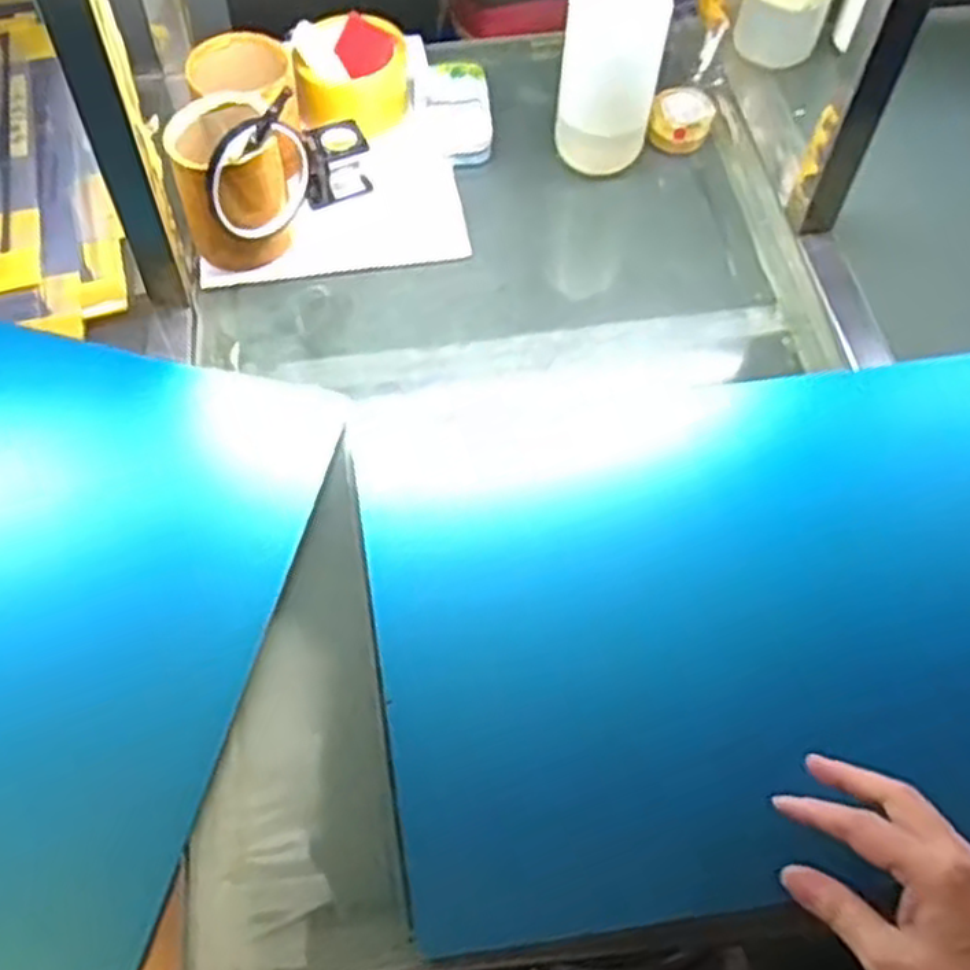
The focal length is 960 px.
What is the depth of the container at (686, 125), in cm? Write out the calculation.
Edge pixels: (682, 85), (682, 155)
Real size ≈ 5.9 cm
Size in the image = 155 - 85 = 70 px
Depth = focal length · real size / size in the image = 960 · 5.9 / 70 = 80.9 cm
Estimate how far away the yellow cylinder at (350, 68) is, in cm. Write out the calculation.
Edge pixels: (369, 14), (369, 140)
Real size ≈ 10.8 cm
Size in the image = 140 - 14 = 126 px
Depth = focal length · real size / size in the image = 960 · 10.8 / 126 = 82.3 cm
